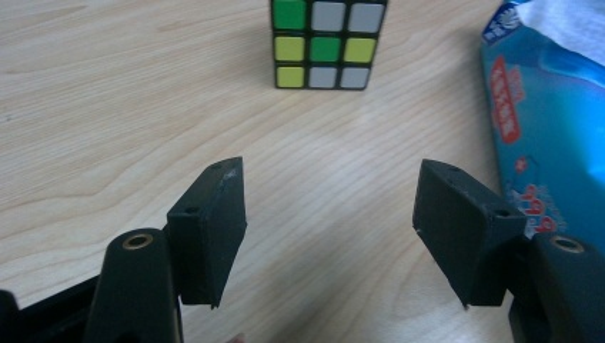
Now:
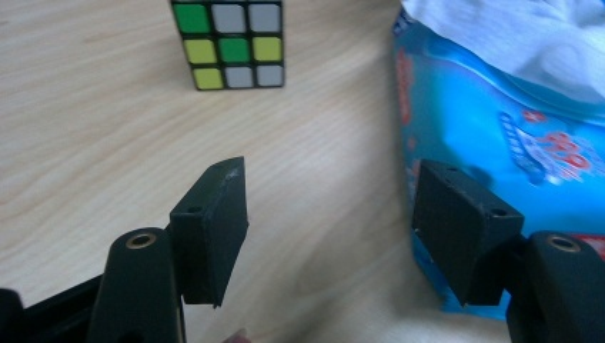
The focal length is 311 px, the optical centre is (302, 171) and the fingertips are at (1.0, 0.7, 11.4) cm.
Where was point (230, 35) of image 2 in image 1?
[324, 33]
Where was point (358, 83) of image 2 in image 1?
[443, 91]
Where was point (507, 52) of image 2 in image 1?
out of view
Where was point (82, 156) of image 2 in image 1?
[164, 150]
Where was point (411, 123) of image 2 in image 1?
[520, 143]
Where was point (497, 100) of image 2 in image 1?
out of view
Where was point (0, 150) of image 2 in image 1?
[84, 140]
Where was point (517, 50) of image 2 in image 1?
out of view
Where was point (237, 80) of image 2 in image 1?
[320, 80]
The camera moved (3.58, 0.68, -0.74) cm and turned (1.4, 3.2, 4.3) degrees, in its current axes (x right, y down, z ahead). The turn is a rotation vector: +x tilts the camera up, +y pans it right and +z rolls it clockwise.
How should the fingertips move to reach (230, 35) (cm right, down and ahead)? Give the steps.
Same point in image 1: (324, 33)
Lens distortion: small
With the camera's turn undone = (324, 33) rotated by (-1.4, -3.2, -4.3) degrees = (296, 42)
Shift in x = 296 - 230 = 66 px
Pixels from centre = 296 - 302 = -6 px
Depth = (focal length · move right - pixels from centre · move ahead) / shift = (311 · 3.58 - (-6) · (-0.74)) / 66 = (1113.38 - 4.44) / 66 = 1108.94 / 66 = 16.8 cm
Right of the camera = (x - centre x) · depth / focal length = (230 - 302) · 16.8 / 311 = -3.9 cm
Down from the camera = (y - centre y) · depth / focal length = (35 - 171) · 16.8 / 311 = -7.3 cm
From the fingertips = (right, down, depth) - fingertips = (-3.9, -7.3, 16.8) - (1.0, 0.7, 11.4) = (-4.9, -8.0, 5.4) cm
Between the fingers? no
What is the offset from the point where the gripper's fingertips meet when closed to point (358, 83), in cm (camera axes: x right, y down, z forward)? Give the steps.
Same point in image 1: (443, 91)
Lens distortion: small
With the camera's turn undone = (443, 91) rotated by (-1.4, -3.2, -4.3) degrees = (416, 91)
Shift in x = 416 - 358 = 58 px
Pixels from centre = 416 - 302 = 114 px
Depth = (focal length · move right - pixels from centre · move ahead) / shift = (311 · 3.58 - 114 · (-0.74)) / 58 = (1113.38 - (-84.36)) / 58 = 1197.74 / 58 = 20.7 cm
Right of the camera = (x - centre x) · depth / focal length = (358 - 302) · 20.7 / 311 = 3.7 cm
Down from the camera = (y - centre y) · depth / focal length = (83 - 171) · 20.7 / 311 = -5.9 cm
From the fingertips = (right, down, depth) - fingertips = (3.7, -5.9, 20.7) - (1.0, 0.7, 11.4) = (2.7, -6.6, 9.3) cm
Between the fingers? no
